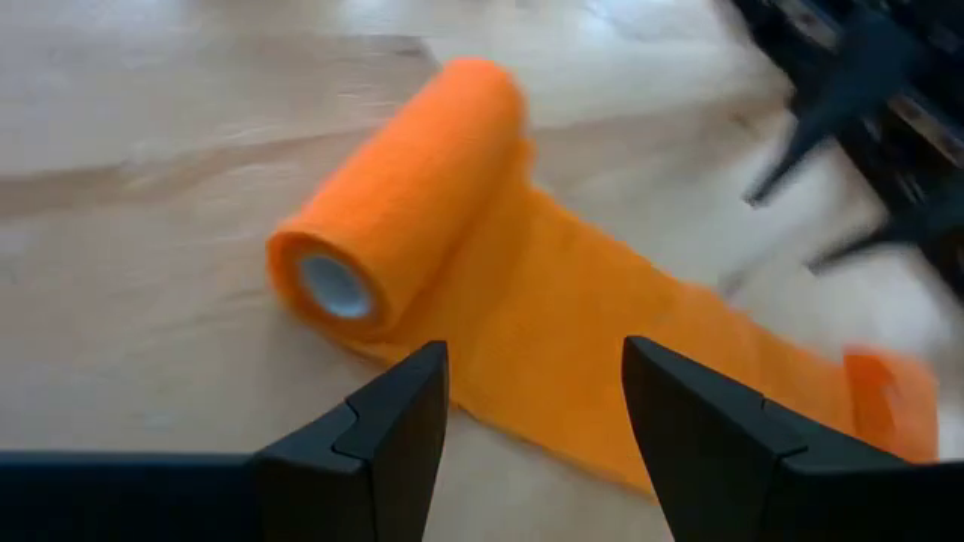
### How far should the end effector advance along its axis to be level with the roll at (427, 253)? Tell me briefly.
To be level with the roll at (427, 253), the gripper must still advance 26 millimeters.

